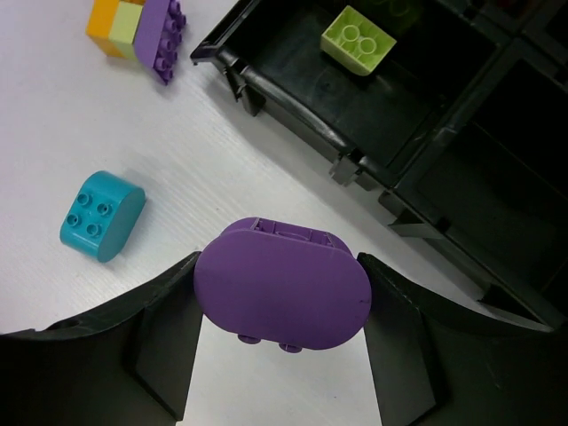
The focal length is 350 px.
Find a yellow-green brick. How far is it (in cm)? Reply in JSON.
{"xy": [122, 31], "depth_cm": 26.3}
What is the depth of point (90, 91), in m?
0.292
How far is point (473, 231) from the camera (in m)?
0.273
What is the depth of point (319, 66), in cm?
28.8
